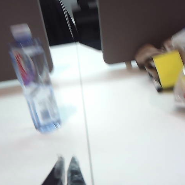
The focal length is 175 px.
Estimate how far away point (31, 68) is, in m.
0.332
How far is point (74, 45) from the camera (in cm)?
129.2
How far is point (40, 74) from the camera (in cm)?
34.9
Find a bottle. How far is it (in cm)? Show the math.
Pixel: (35, 85)
Edge pixels: (19, 81), (48, 73)
Size in pixels = √((48 − 19)² + (81 − 73)²) = 30 px
Real size ≈ 6.0 cm
Depth = focal length × real size ÷ size in pixels = 175 × 6.0 ÷ 30 = 35.0 cm
